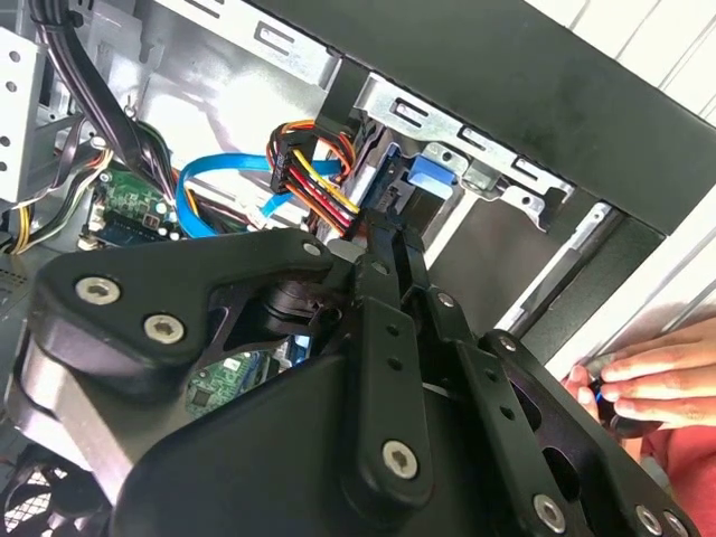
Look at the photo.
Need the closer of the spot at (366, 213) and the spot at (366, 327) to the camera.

The spot at (366, 327)

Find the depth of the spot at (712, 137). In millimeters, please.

142 mm

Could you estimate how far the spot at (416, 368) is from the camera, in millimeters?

84 mm

